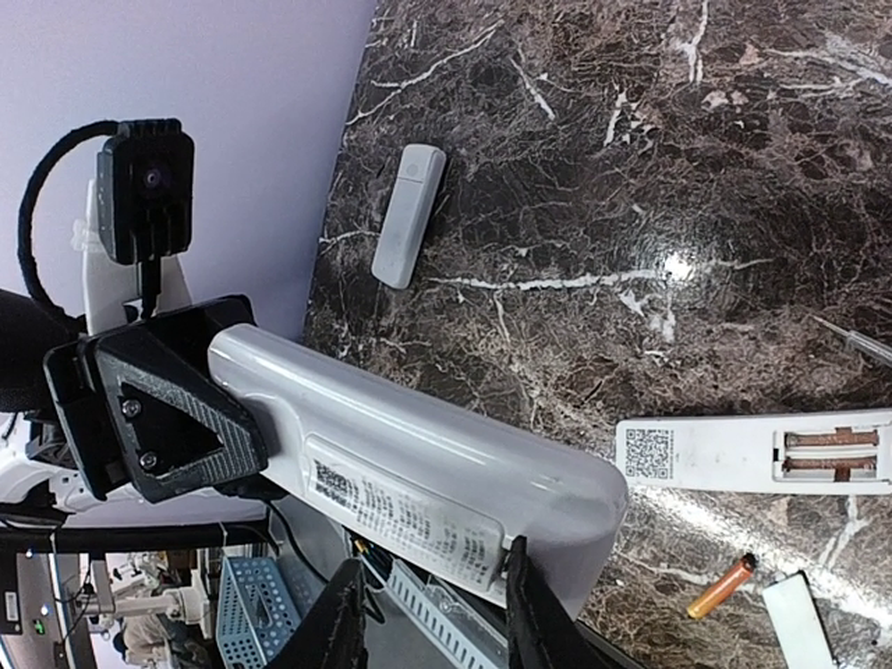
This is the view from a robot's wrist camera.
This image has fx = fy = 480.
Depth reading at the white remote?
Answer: About 41.0 centimetres
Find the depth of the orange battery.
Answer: About 19.0 centimetres
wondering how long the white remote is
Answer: About 13.3 centimetres
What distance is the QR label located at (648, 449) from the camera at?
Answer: About 22.4 centimetres
